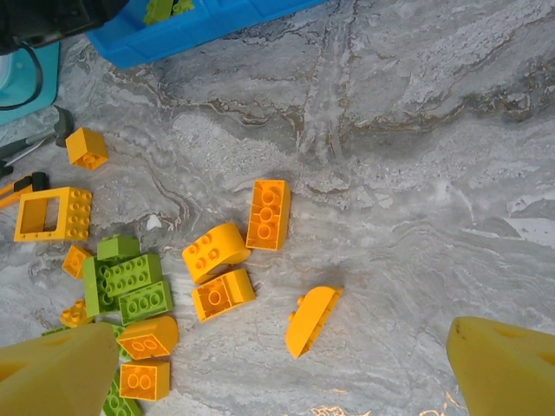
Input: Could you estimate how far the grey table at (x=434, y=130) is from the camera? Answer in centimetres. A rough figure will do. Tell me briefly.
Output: Approximately 29 cm.
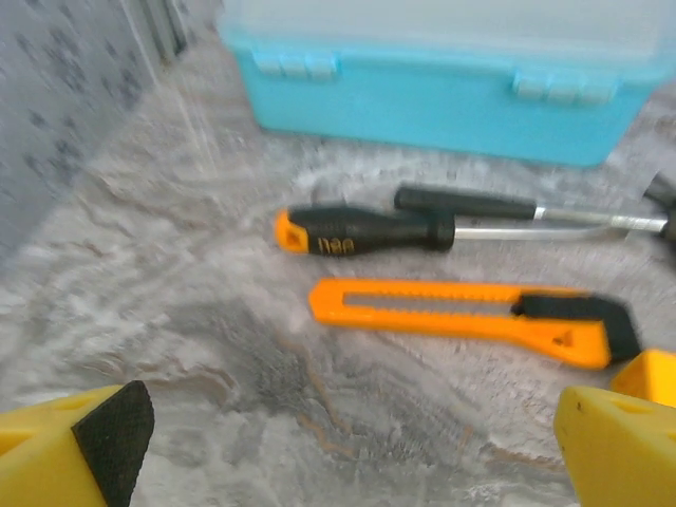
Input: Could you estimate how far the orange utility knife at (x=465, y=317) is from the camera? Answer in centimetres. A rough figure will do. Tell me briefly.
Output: Approximately 20 cm.
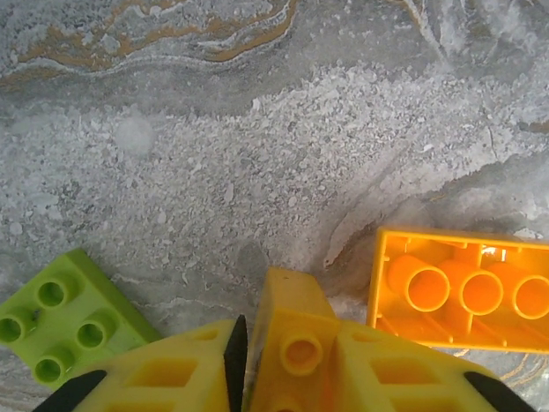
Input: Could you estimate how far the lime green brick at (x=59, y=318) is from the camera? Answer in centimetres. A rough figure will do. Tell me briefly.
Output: Approximately 10 cm.
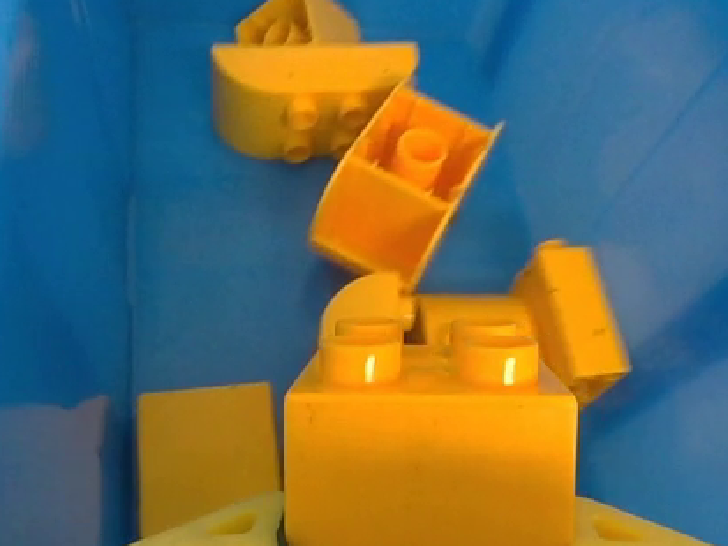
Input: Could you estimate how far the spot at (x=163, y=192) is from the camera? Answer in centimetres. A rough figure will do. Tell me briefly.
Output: Approximately 22 cm.
